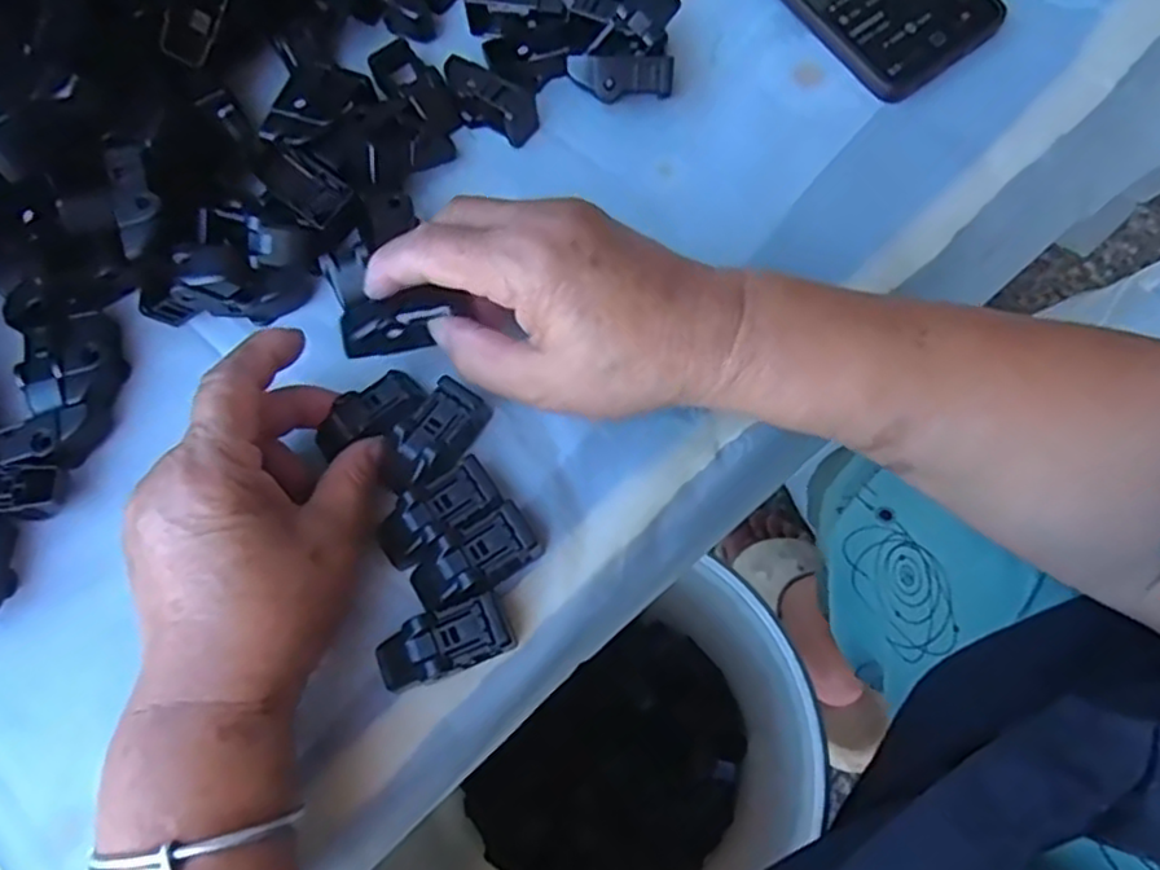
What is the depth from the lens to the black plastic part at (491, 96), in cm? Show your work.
Edges: (444, 75), (539, 122)
Physical span across the view ≈ 5.0 cm
Apparent span = sqrt((539 - 444)^2 + (122 - 75)^2) = 106 px
Focal length ≈ 810 px
Distance = focal length * physical span / apparent span = 810 * 5.0 / 106 = 38.2 cm
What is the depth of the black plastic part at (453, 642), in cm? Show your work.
Edges: (378, 664), (504, 620)
Physical span across the view ≈ 4.9 cm
Apparent span = sqrt((504 - 378)^2 + (664 - 620)^2) = 133 px
Distance = focal length * physical span / apparent span = 810 * 4.9 / 133 = 29.8 cm
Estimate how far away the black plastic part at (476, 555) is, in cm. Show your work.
Edges: (416, 594), (532, 528)
Physical span across the view ≈ 5.0 cm
Apparent span = sqrt((532 - 416)^2 + (594 - 528)^2) = 133 px
Distance = focal length * physical span / apparent span = 810 * 5.0 / 133 = 30.5 cm
